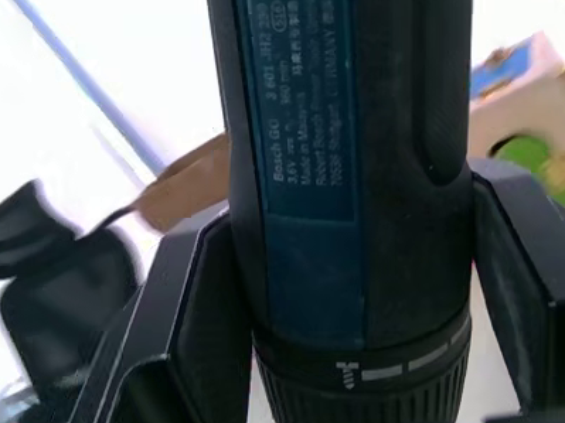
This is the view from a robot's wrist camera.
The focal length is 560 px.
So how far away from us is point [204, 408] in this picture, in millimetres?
67 mm.

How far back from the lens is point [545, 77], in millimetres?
376 mm.

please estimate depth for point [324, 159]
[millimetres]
66 mm.

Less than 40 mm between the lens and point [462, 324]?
No.

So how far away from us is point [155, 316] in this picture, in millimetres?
68 mm.

